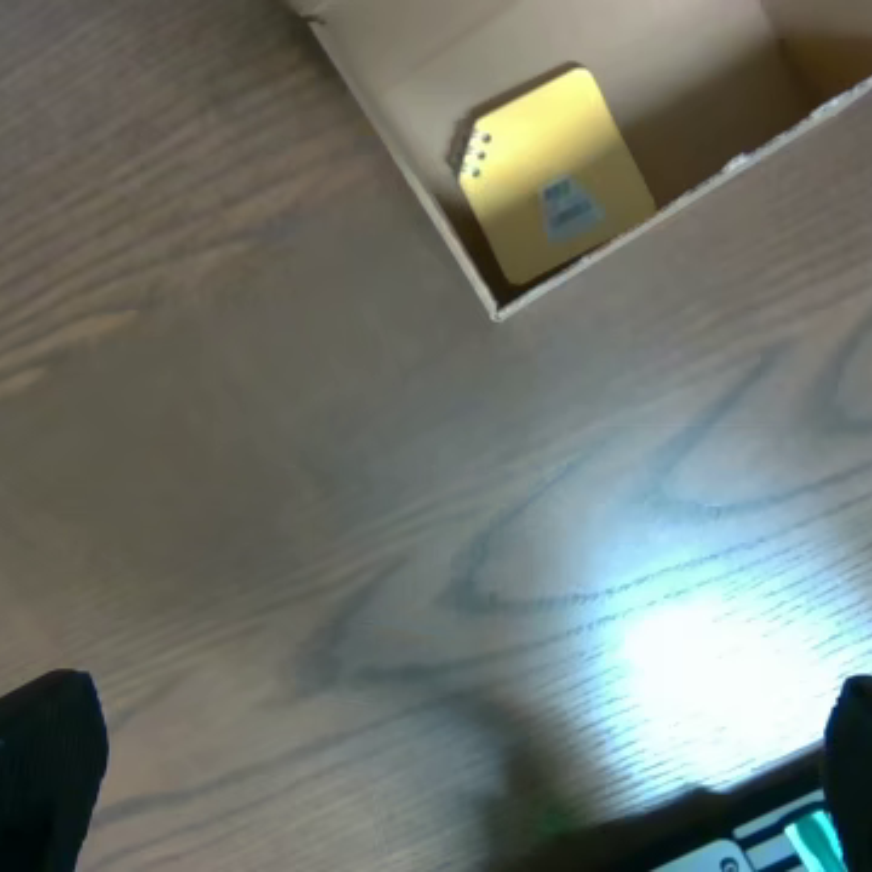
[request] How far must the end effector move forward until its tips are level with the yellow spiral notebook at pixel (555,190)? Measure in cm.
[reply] 32.6 cm along the approach axis.
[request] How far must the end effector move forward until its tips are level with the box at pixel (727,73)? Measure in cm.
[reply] 34.9 cm along the approach axis.
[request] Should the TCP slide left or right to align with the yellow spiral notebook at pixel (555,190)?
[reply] The answer is right.
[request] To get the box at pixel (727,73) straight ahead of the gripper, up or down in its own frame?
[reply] You'd move up.
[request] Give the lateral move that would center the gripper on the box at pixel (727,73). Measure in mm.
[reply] Estimate: 132 mm to the right.
